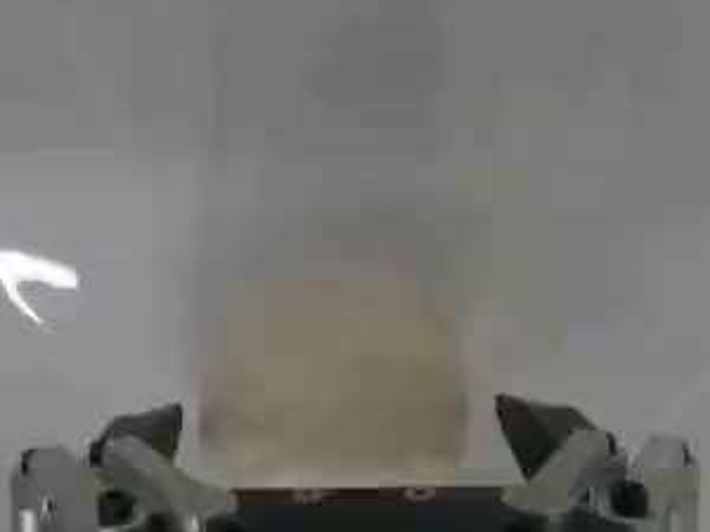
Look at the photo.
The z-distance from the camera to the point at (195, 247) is twenty-two centimetres.
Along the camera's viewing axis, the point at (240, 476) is twenty-four centimetres out.
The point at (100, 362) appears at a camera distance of twenty-two centimetres.
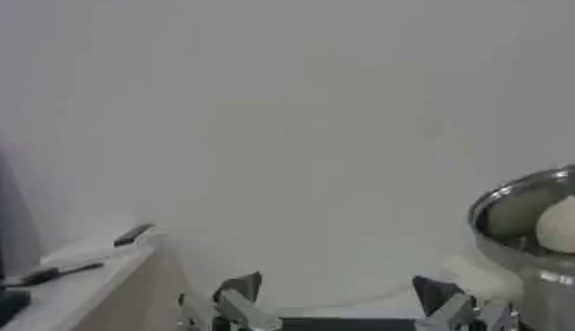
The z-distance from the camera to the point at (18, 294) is fifty-two centimetres.
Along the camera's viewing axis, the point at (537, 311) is twenty-eight centimetres out.
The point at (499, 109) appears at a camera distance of sixty-two centimetres.
